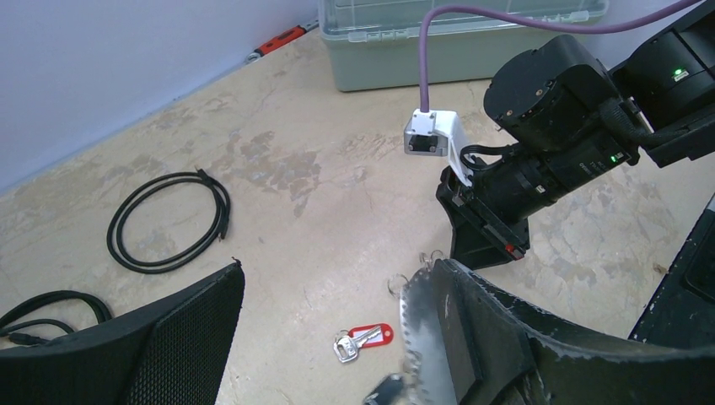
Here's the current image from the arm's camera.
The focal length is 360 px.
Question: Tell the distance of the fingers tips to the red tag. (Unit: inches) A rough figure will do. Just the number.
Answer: 10

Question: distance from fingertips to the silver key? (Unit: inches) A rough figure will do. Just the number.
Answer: 10

